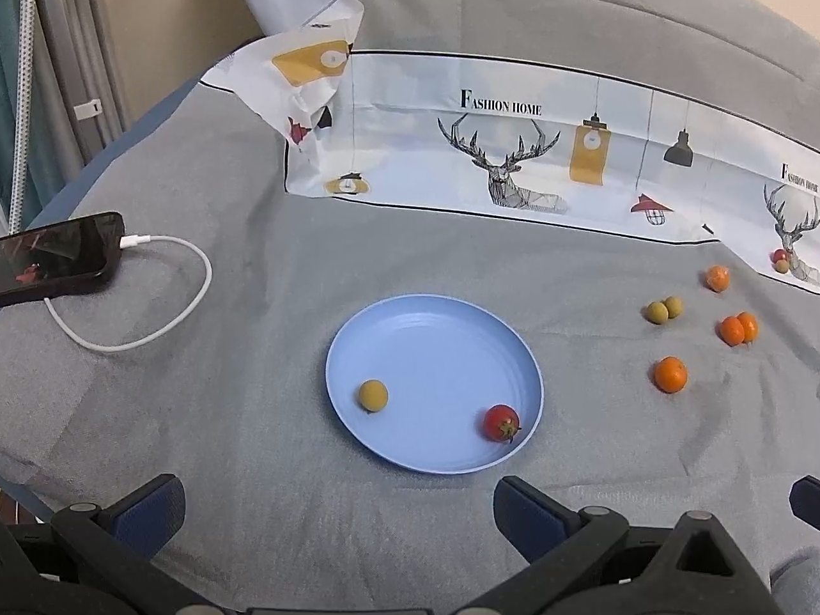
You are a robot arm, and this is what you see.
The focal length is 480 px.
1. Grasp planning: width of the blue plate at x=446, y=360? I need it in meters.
0.195 meters or so.
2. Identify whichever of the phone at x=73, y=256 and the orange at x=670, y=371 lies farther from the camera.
I'd go with the orange.
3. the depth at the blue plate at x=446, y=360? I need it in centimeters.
Maybe 44.3 centimeters.
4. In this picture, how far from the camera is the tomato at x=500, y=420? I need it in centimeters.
Estimated at 37.8 centimeters.
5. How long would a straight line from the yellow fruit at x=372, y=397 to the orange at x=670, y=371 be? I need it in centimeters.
About 31.7 centimeters, straight-line.
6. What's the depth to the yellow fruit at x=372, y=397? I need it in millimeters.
Estimated at 397 millimeters.
